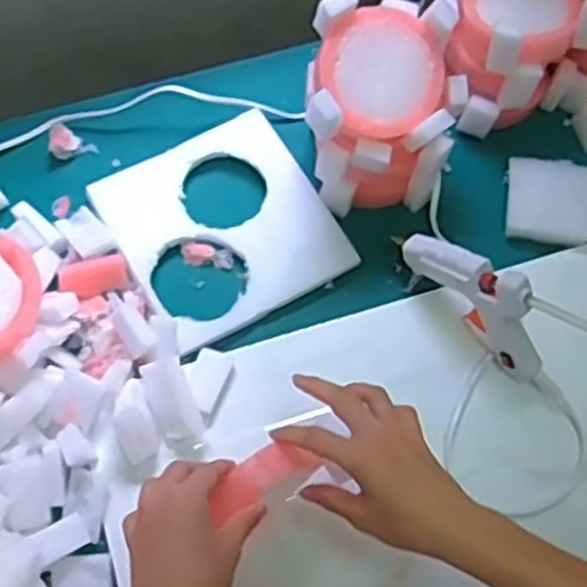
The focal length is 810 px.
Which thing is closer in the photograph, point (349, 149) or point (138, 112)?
point (349, 149)

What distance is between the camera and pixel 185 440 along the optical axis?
2.072ft

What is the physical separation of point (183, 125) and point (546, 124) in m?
0.349

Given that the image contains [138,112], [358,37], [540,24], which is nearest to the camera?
[358,37]

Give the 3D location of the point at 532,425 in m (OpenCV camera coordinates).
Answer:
(0.193, 0.107, 0.652)

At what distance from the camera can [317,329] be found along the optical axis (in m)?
0.677

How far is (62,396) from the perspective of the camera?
0.612m

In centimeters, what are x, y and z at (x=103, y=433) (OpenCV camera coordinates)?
(-14.6, 10.8, 62.9)

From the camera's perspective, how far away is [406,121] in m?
0.624

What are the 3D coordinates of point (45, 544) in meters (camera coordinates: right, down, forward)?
(-0.172, 0.174, 0.566)

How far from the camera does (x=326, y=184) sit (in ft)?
2.284

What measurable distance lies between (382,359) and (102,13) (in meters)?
0.533

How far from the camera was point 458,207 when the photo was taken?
0.732 meters

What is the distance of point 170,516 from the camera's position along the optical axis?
1.520ft

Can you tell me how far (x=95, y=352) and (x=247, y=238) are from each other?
6.32 inches

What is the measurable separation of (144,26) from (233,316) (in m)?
0.443

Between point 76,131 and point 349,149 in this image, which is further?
point 76,131

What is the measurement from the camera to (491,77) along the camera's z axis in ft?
2.344

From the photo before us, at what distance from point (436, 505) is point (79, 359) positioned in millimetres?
329

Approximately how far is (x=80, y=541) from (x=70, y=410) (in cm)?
9.6

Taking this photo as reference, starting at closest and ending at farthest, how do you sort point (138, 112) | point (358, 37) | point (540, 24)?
point (358, 37) < point (540, 24) < point (138, 112)

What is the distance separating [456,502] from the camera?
1.553ft
